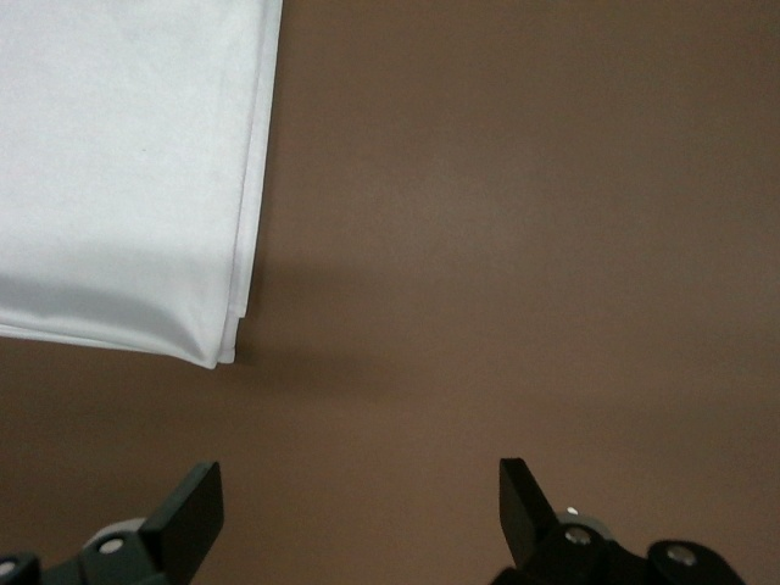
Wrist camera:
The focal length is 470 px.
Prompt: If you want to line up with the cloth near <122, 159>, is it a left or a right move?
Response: left

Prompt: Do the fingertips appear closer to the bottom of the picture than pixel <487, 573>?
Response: no

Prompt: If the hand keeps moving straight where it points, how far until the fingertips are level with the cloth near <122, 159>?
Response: about 0.209 metres

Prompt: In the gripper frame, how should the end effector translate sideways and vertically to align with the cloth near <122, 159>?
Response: left 0.192 metres, up 0.139 metres

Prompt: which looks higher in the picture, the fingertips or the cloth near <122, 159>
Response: the cloth near <122, 159>

